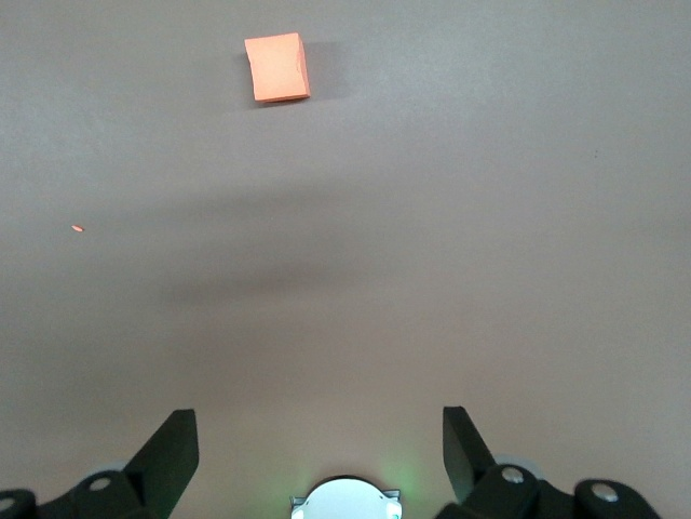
Operator: The orange block @ (278, 66) narrower than 100 mm?
[A] Yes
[B] No
Robot: A
Operator: Find the tiny orange crumb in the image. Is the orange block @ (278, 66) to the right or left of it?
[A] left
[B] right
Robot: B
Operator: Hey, in this wrist-cam shot, is the orange block @ (278, 66) down or up from the tiny orange crumb?
[A] down
[B] up
Robot: B
